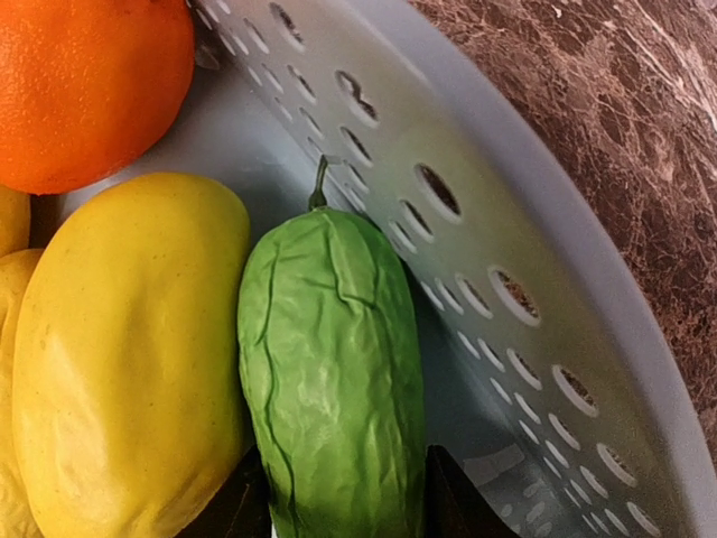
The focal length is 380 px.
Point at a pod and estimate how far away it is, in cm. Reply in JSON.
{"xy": [337, 371], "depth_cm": 6.8}
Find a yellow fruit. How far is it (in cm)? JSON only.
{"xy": [124, 359], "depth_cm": 6.5}
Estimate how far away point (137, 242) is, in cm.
6.9
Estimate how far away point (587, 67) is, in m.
0.109
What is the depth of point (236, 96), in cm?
11.3
